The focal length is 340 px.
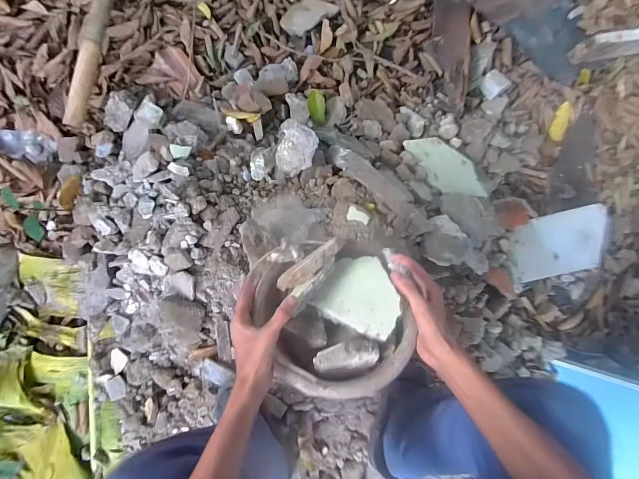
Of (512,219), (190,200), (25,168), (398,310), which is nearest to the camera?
(398,310)

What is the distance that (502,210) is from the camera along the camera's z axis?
1.090 meters

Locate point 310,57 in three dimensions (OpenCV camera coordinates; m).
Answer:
(-0.029, -0.576, 1.084)

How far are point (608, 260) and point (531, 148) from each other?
50.4 cm

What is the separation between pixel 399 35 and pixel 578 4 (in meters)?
0.563

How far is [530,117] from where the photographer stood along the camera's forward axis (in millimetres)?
1137

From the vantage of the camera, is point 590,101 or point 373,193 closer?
point 373,193

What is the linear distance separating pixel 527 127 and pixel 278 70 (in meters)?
0.837

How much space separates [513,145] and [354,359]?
1040mm

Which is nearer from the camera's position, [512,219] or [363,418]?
[363,418]

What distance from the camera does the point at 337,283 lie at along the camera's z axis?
0.506 meters

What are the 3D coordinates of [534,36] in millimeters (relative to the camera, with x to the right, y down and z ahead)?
(664, -628, 1060)

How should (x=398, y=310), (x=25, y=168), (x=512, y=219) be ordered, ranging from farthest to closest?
1. (x=512, y=219)
2. (x=25, y=168)
3. (x=398, y=310)

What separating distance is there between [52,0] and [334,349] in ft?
4.310

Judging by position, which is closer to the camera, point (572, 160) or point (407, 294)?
point (407, 294)

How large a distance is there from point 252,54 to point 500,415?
44.09 inches

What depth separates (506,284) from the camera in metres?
1.045

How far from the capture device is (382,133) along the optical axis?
980mm

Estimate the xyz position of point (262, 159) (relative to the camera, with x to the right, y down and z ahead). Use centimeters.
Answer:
(-14.1, -19.5, 83.9)

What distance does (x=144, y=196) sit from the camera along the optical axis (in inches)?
31.64

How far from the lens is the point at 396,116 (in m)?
1.022

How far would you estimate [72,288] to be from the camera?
91.1 cm

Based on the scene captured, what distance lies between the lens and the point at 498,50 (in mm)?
1088
